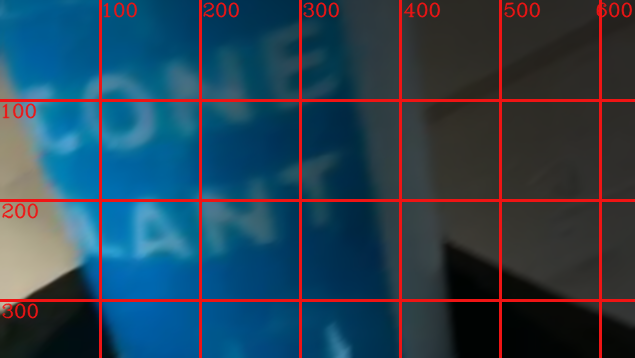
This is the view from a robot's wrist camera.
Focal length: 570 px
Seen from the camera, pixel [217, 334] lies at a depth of 63 mm.
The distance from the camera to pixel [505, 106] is 93 mm.
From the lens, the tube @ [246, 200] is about 58 mm away.
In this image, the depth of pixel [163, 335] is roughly 65 mm.
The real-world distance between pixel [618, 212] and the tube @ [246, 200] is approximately 72 mm.
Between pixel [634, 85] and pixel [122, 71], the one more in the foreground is pixel [122, 71].
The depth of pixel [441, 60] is 89 mm.
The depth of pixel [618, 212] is 103 mm.
